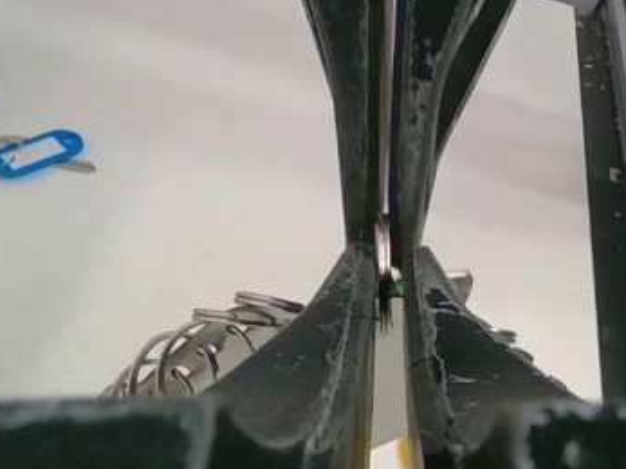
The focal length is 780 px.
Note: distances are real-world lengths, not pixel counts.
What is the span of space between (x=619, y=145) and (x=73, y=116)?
1.198ft

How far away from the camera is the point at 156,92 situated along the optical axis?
1.554 ft

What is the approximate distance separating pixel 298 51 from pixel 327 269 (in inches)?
7.90

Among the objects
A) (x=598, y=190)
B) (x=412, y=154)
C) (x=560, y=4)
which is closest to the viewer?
(x=412, y=154)

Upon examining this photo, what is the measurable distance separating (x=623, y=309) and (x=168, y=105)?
287 millimetres

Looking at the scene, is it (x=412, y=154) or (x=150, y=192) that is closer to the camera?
(x=412, y=154)

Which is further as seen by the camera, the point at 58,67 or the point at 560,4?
the point at 560,4

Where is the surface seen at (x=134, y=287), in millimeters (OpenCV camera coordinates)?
(-80, 23, 368)

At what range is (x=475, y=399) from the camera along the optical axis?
7.7 centimetres

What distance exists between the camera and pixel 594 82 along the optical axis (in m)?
0.601

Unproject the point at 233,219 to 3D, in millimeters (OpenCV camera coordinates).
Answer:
(-40, -9, 410)

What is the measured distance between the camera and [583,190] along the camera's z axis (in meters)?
0.481

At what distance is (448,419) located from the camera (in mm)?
69

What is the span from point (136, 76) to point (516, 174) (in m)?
0.242

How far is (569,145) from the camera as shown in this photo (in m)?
0.512

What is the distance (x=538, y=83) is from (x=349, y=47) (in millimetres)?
463

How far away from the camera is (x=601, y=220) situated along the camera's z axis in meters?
0.471

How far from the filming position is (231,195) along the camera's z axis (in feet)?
1.381

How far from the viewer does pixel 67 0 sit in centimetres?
52.7

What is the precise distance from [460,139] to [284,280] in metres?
0.174

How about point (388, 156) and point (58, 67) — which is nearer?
point (388, 156)

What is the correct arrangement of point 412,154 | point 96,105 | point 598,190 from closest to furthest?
point 412,154 → point 96,105 → point 598,190

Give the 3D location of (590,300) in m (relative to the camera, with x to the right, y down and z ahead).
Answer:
(0.150, 0.036, 0.410)
